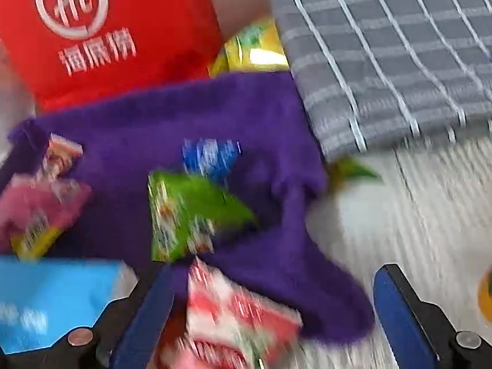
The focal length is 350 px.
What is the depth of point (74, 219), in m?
0.250
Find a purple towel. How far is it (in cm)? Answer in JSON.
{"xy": [131, 135], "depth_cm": 34.1}
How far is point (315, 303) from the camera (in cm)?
17.6
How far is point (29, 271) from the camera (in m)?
0.174
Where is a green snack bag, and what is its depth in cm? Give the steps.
Position in the image: (188, 207)
Edges: (201, 176), (204, 252)
Span in pixels = √((204 − 201)² + (252 − 176)²) = 76 px
Actual span ≈ 4.7 cm
Distance from the camera = focal length × actual span / span in pixels = 350 × 4.7 / 76 = 21.6 cm
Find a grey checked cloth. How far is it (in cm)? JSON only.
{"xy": [431, 48], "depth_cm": 29.4}
